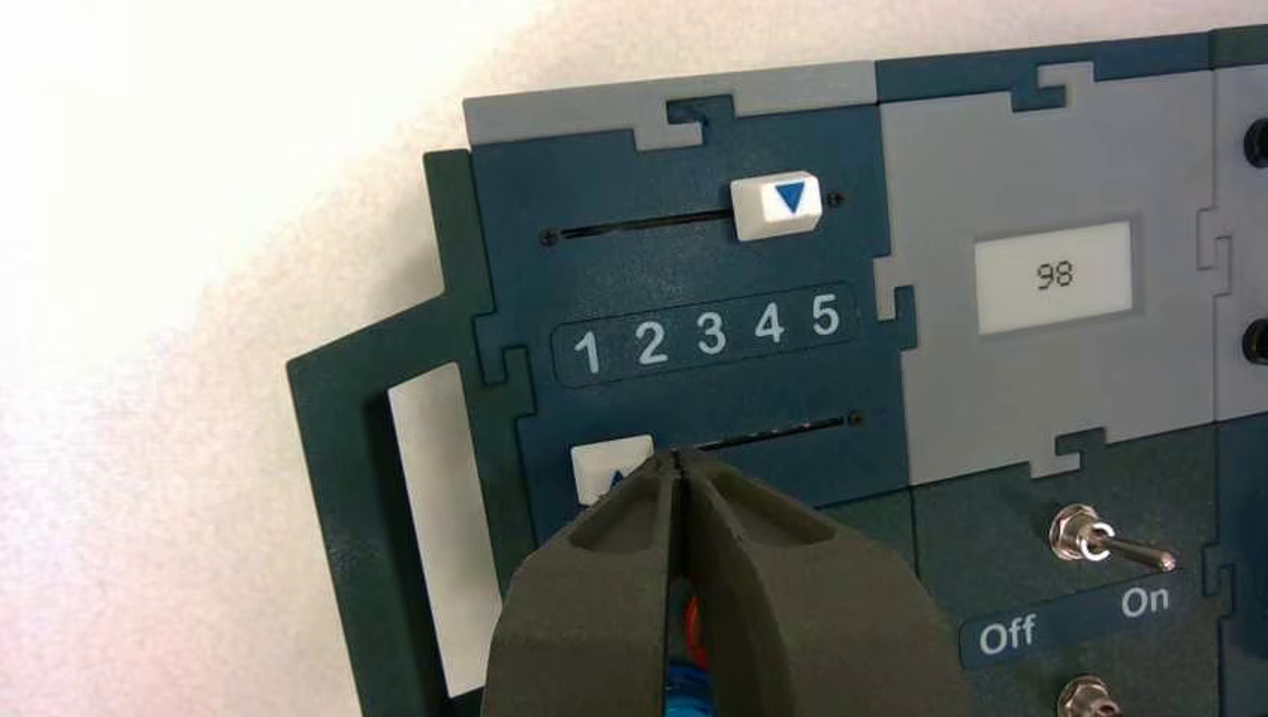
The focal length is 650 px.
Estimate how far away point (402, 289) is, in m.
0.22
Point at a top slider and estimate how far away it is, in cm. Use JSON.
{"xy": [778, 202], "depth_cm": 13.9}
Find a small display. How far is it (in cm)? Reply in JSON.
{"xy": [1053, 275], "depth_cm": 17.1}
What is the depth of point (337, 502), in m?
0.14
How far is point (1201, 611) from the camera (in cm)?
19.2
